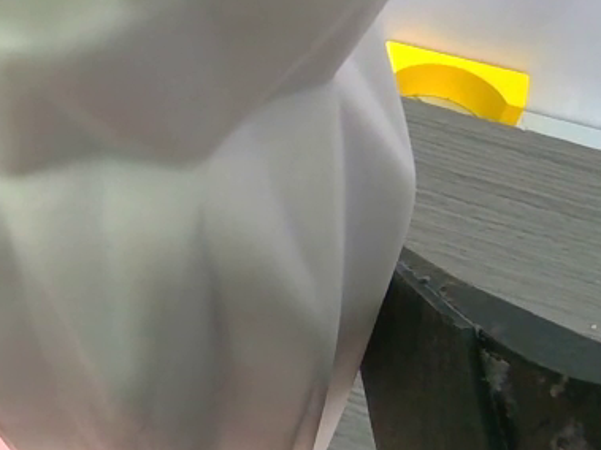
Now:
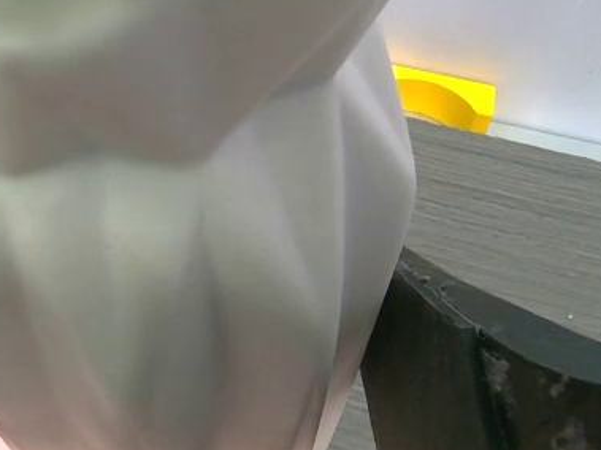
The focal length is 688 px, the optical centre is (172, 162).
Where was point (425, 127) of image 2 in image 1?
[452, 117]
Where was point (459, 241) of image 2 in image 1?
[480, 241]
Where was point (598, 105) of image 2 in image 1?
out of view
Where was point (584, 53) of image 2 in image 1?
out of view
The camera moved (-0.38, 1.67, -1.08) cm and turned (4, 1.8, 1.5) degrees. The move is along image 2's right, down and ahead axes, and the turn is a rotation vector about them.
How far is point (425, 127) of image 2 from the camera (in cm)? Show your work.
Same point in image 1: (452, 117)
Lens distortion: small
Without the rotation = (452, 117) rotated by (-4, -1.8, -1.5) degrees = (426, 158)
Parallax in y = 158 − 127 = 31 px
Pixels from centre = 158 − 162 = -4 px
Depth = (focal length × move down − pixels from centre × move ahead) ÷ parallax = (688 × 1.67 − (-4) × (-1.08)) ÷ 31 = (1148.96 − 4.32) ÷ 31 = 1144.64 ÷ 31 = 36.9 cm
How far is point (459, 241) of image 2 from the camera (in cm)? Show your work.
Same point in image 1: (480, 241)
Lens distortion: small
Without the rotation = (480, 241) rotated by (-4, -1.8, -1.5) degrees = (460, 281)
Parallax in y = 281 − 241 = 40 px
Pixels from centre = 281 − 162 = 119 px
Depth = (focal length × move down − pixels from centre × move ahead) ÷ parallax = (688 × 1.67 − 119 × (-1.08)) ÷ 40 = (1148.96 − (-128.52)) ÷ 40 = 1277.48 ÷ 40 = 31.9 cm
